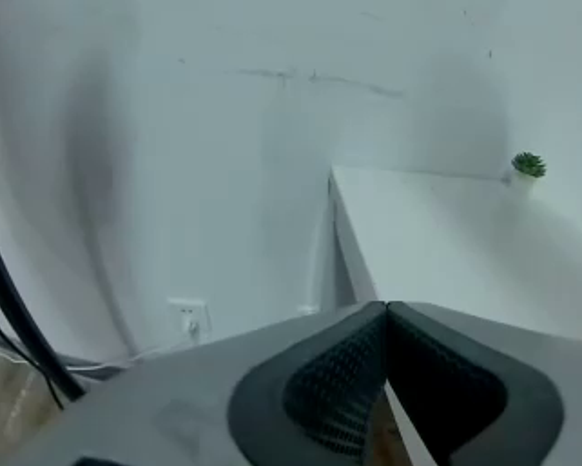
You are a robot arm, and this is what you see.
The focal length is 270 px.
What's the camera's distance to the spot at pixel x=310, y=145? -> 43.0 centimeters.
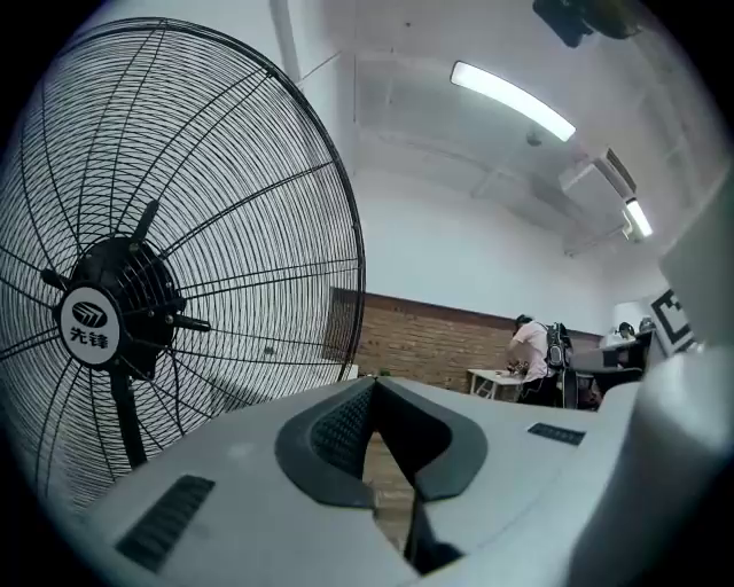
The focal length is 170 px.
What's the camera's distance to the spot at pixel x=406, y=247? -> 180.9 centimeters.
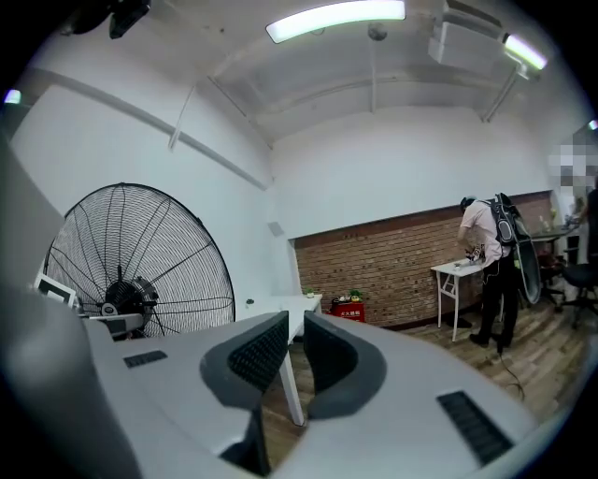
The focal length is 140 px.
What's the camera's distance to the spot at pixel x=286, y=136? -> 190.8 centimeters.
